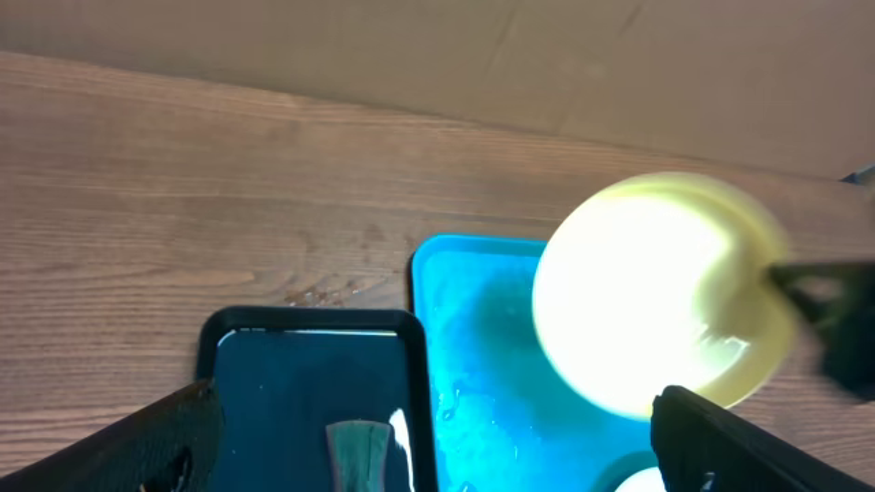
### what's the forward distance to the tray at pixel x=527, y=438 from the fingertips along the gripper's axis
Moving straight along its axis, the tool tip reaches the level of the tray at pixel x=527, y=438 after 22.9 centimeters.

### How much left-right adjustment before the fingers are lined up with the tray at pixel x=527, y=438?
The TCP must translate sideways to align with the tray at pixel x=527, y=438, by 8.4 centimeters to the right.

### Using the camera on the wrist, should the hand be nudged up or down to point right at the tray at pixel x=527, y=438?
The gripper, to aim squarely at the tray at pixel x=527, y=438, must move in the image down.

